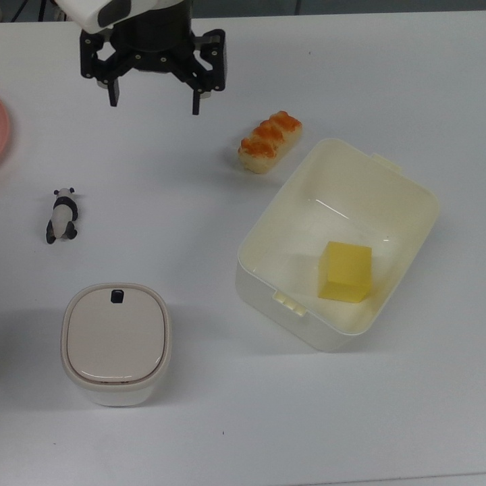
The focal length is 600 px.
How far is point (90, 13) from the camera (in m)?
0.472
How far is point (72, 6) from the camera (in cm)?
47.7
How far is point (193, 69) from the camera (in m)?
0.618
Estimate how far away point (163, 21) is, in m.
0.528
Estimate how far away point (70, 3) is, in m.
0.478
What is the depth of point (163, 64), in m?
0.593
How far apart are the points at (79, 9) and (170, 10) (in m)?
0.088
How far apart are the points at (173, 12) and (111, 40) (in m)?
0.088
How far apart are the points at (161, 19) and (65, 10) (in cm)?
8.6
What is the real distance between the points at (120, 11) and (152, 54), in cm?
10.7
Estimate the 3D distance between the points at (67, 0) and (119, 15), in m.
0.042
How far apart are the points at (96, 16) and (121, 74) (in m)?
0.140
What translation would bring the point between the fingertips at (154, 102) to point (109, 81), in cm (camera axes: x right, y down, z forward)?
-4.7, -1.3, -4.0
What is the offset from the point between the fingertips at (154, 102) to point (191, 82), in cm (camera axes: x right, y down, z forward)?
4.0, -0.9, -5.5
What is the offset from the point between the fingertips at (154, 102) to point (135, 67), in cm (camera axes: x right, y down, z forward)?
-1.8, -2.2, -6.3
